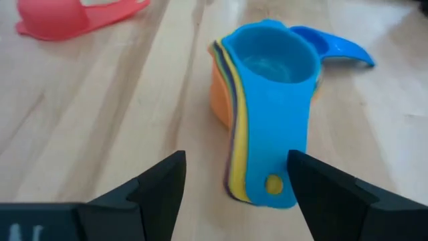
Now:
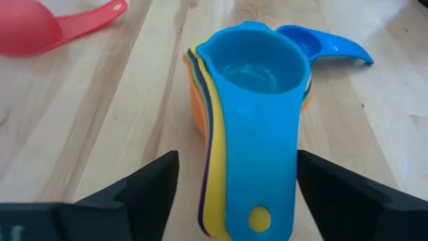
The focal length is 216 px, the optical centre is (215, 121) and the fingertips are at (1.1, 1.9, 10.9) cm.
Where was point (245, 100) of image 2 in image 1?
[266, 87]
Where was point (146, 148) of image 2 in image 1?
[168, 131]
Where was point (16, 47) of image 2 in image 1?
[48, 31]
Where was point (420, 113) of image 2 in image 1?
[416, 113]
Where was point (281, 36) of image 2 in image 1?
[295, 35]
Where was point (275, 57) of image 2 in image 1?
[290, 53]
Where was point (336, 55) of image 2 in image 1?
[341, 56]
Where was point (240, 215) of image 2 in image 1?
[258, 181]
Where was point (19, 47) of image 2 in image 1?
[51, 32]
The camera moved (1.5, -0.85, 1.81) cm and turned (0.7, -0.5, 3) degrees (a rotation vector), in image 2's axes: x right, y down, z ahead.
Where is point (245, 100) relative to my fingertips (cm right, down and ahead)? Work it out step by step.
Match in image 1: (266, 87)
Lens distortion: small
With the camera's turn undone = (266, 87) rotated by (-0.7, 0.5, -3) degrees = (266, 87)
Disparity in x = 266 - 245 = 21 px
Pixels from centre = 266 - 215 = 51 px
Depth = (focal length × move right - pixels from centre × move ahead) / disparity = (216 × 1.5 - 51 × 1.81) / 21 = (324 - 92.31) / 21 = 231.69 / 21 = 11.0 cm
Right of the camera = (x - centre x) × depth / focal length = (245 - 215) × 11.0 / 216 = 1.5 cm
Down from the camera = (y - centre y) × depth / focal length = (100 - 121) × 11.0 / 216 = -1.1 cm
Offset = (right, down, depth) - fingertips = (1.5, -1.1, 11.0) - (1.1, 1.9, 10.9) = (0.4, -3.0, 0.1) cm
Would the fingertips close on that exact spot? no
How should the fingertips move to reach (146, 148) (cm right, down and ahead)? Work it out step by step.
Match in image 1: (168, 131)
Lens distortion: small
With the camera's turn undone = (168, 131) rotated by (-0.7, 0.5, -3) degrees = (171, 136)
Disparity in x = 171 - 146 = 25 px
Pixels from centre = 171 - 215 = -44 px
Depth = (focal length × move right - pixels from centre × move ahead) / disparity = (216 × 1.5 - (-44) × 1.81) / 25 = (324 - (-79.64)) / 25 = 403.64 / 25 = 16.1 cm
Right of the camera = (x - centre x) × depth / focal length = (146 - 215) × 16.1 / 216 = -5.1 cm
Down from the camera = (y - centre y) × depth / focal length = (148 - 121) × 16.1 / 216 = 2.0 cm
Offset = (right, down, depth) - fingertips = (-5.1, 2.0, 16.1) - (1.1, 1.9, 10.9) = (-6.2, 0.1, 5.2) cm
Would the fingertips close on that exact spot? no
